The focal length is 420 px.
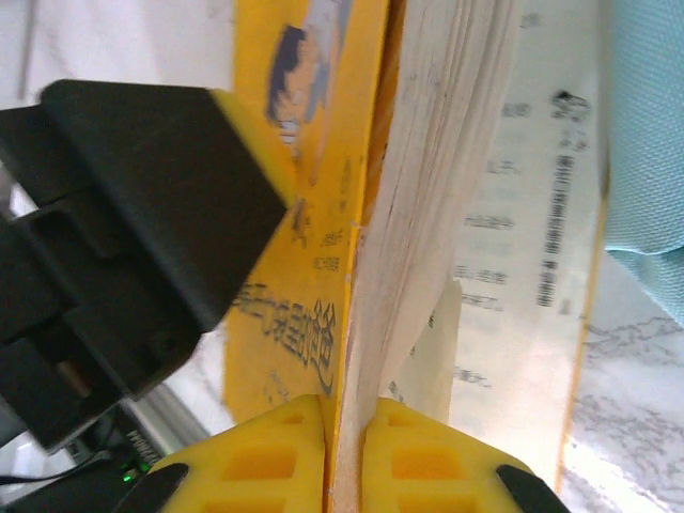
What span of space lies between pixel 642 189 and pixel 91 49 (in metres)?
0.30

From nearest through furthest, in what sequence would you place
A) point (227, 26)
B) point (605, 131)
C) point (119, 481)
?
point (605, 131)
point (227, 26)
point (119, 481)

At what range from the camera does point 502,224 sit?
134 mm

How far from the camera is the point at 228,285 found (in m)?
0.10

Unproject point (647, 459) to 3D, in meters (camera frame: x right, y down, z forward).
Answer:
(0.087, 0.057, 0.119)

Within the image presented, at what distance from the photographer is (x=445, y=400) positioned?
14.6 centimetres

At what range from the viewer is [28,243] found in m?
0.08

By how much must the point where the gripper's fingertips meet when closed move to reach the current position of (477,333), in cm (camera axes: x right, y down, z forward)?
(4.5, -1.1, 4.9)

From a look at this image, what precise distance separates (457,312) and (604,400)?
0.05 metres

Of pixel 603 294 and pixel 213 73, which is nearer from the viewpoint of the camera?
pixel 603 294

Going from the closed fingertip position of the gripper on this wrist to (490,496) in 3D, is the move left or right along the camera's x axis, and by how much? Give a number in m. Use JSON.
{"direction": "right", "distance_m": 0.019}

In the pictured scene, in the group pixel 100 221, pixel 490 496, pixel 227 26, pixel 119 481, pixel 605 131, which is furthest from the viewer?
pixel 119 481

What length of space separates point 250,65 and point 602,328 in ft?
0.51

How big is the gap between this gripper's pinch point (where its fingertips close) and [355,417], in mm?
22

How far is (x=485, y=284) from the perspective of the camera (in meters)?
0.14

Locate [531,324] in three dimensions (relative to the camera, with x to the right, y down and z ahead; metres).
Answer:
(0.060, 0.020, 0.133)

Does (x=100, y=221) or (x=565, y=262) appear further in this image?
(x=565, y=262)

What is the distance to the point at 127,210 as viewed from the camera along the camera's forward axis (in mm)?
89

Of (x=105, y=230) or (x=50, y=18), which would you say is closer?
(x=105, y=230)

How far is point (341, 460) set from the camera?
2.74 inches

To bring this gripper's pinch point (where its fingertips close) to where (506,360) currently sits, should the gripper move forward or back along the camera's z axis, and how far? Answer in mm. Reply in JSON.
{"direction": "forward", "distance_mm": 45}

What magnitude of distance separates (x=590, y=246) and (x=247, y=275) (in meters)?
0.10

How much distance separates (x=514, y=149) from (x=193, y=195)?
0.315 ft

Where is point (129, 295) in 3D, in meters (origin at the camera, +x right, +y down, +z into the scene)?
(-0.046, 0.008, 0.090)

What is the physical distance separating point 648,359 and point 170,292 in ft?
0.42

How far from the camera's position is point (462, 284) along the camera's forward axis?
0.14 m

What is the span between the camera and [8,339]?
80 millimetres
